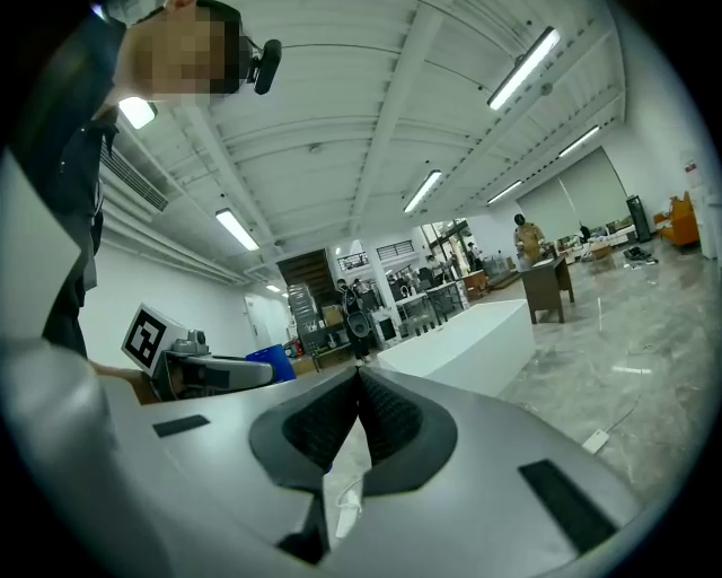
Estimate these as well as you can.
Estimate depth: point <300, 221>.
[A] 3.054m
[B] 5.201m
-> A
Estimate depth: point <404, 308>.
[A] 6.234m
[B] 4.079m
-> B
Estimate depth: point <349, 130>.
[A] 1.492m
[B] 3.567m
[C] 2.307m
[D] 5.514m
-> A
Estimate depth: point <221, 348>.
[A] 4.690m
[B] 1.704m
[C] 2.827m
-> C
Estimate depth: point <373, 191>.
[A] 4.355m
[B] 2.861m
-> B
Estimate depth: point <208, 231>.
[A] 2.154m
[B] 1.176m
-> A
